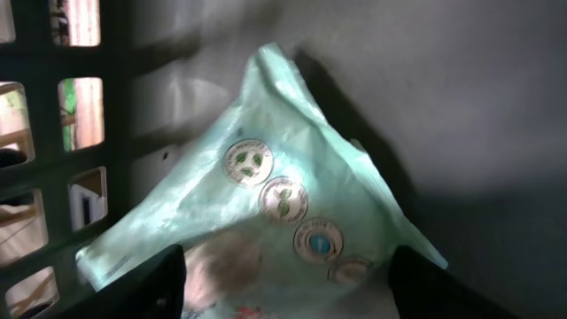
### How far should you strafe to line up with the pale green packet?
left by 0.002 meters

### Could you estimate how far the pale green packet is from the camera?
approximately 0.085 meters

### Tell me whether the hand should shift up or down, as the wrist camera sees it, to point at the pale green packet.
up

